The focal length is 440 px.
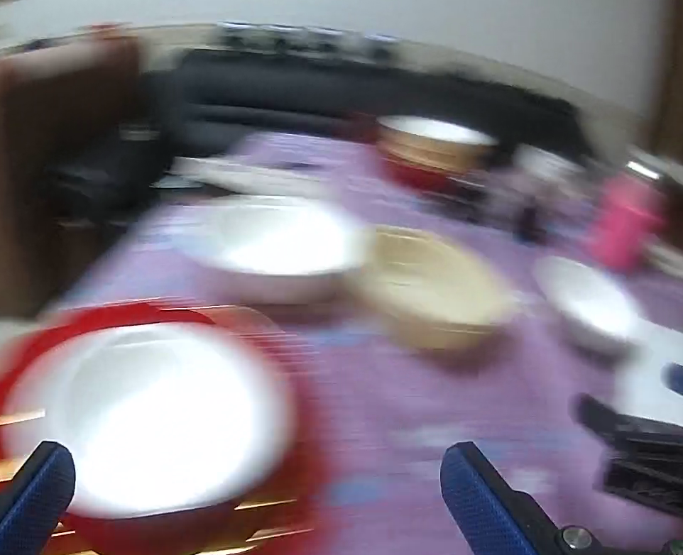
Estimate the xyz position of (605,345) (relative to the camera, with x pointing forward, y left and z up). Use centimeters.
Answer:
(36.3, -25.8, -5.7)

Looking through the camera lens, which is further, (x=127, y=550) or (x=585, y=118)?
(x=585, y=118)

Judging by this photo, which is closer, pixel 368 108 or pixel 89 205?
pixel 89 205

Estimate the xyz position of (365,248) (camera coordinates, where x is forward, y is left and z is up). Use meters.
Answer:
(0.388, -0.022, 0.025)

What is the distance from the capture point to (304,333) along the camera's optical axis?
350 mm

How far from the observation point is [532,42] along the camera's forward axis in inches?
61.05

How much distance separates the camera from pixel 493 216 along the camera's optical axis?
640 mm

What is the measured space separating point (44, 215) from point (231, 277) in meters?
1.213

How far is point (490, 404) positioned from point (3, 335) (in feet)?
5.011

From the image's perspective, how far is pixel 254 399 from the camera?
0.736 ft

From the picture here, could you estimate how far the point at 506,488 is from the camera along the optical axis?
8.5 centimetres

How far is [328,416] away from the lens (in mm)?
282

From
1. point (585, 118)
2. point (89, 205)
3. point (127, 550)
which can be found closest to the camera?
point (127, 550)

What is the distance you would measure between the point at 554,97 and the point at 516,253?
1.493m

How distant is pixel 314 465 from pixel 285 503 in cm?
3.3

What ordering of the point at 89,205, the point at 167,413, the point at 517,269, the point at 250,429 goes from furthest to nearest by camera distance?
the point at 89,205
the point at 517,269
the point at 167,413
the point at 250,429

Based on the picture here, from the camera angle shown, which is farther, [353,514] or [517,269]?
[517,269]

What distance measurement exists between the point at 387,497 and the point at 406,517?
0.017 metres

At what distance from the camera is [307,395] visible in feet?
0.970

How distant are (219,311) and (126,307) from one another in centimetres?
9.5

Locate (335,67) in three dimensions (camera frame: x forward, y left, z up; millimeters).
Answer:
(1546, -7, 805)

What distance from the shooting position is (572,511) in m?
0.241

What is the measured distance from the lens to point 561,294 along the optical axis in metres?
0.444
